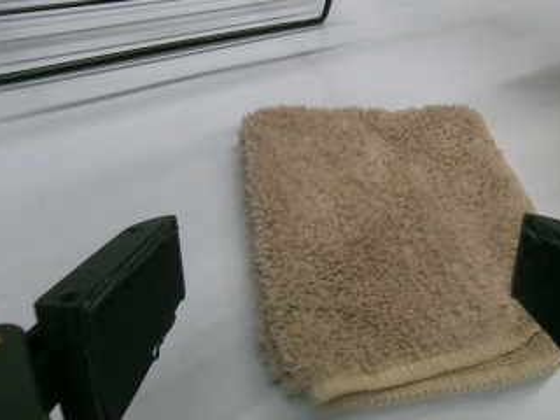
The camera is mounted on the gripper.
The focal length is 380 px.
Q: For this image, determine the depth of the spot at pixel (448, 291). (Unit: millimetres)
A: 142 mm from the camera.
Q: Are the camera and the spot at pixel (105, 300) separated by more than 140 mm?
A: No.
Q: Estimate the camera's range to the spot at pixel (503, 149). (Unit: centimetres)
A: About 21.4 cm.
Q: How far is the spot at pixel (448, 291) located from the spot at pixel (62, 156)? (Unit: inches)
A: About 6.8 in apart.
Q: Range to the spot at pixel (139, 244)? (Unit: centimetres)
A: Estimated at 8.2 cm.
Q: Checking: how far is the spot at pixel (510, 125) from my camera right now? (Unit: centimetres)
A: Around 22.8 cm.
